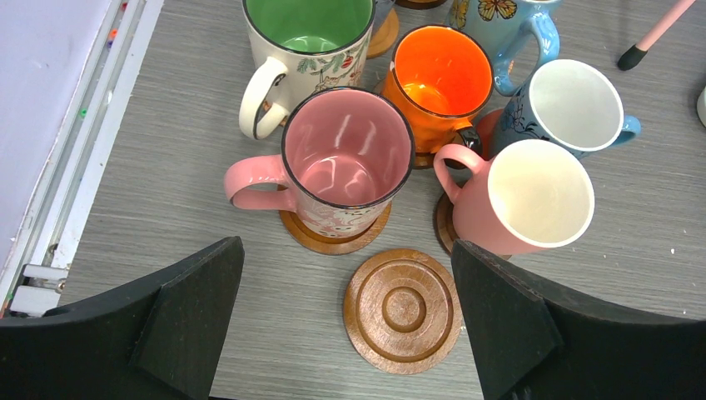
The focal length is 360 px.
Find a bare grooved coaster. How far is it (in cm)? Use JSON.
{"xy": [400, 300], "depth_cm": 32.8}
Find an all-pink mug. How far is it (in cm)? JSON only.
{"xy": [341, 167], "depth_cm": 34.1}
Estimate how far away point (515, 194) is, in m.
0.306
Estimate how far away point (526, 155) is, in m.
0.275
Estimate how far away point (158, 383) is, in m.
0.085
